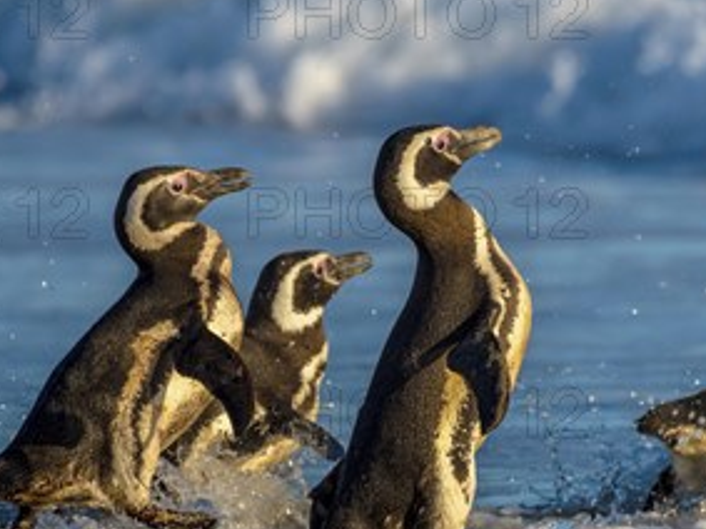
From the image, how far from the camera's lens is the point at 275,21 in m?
42.3

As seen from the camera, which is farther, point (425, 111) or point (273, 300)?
point (425, 111)

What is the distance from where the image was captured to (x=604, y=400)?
22.0m

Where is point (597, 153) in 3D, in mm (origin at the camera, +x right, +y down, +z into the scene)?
(1199, -544, 34828)

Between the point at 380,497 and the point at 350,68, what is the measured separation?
2293 centimetres

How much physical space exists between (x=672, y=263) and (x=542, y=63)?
1170 centimetres

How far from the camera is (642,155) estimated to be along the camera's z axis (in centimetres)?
3467

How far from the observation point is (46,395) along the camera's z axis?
1824 cm

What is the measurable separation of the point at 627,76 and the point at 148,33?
6.63 m

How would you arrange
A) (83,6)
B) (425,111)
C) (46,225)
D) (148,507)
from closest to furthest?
1. (148,507)
2. (46,225)
3. (425,111)
4. (83,6)

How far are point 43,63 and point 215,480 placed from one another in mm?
23780

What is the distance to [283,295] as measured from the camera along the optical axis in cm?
2079

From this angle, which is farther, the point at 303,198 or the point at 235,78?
the point at 235,78

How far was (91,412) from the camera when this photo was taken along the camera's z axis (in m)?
18.1

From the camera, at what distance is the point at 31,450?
17987 mm

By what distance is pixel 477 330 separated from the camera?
1698cm

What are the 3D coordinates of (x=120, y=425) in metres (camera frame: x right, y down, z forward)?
(-0.59, 0.41, 18.11)

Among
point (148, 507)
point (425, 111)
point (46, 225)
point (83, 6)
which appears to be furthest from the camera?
point (83, 6)

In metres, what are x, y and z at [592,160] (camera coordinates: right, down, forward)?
(1.15, -0.50, 34.17)

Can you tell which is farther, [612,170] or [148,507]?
[612,170]

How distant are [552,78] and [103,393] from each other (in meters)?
19.6

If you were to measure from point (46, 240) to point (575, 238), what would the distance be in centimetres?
214

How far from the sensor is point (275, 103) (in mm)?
39299
